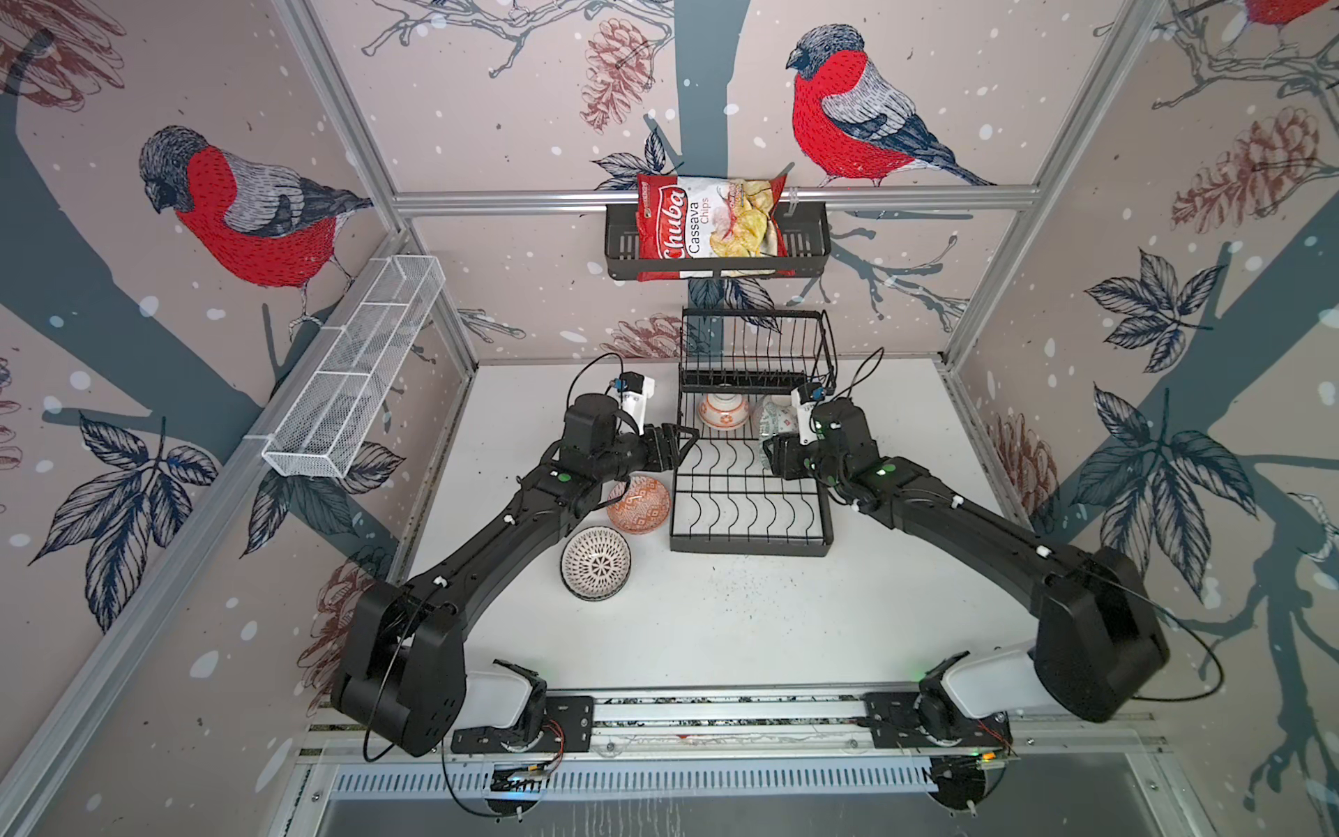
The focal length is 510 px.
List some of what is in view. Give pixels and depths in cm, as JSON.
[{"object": "black white lattice bowl", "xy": [595, 562], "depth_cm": 86.6}, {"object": "red cassava chips bag", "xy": [678, 217], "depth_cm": 88.2}]
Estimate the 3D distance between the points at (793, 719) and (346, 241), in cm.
105.1
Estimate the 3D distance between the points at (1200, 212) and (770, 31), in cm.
63.7
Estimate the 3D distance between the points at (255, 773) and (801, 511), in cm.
88.5
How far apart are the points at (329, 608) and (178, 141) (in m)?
0.66
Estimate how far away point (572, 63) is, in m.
0.80
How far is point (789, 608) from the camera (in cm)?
86.8
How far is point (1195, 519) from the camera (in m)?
0.67
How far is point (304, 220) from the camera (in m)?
0.76
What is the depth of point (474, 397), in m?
1.18
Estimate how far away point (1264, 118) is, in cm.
57.7
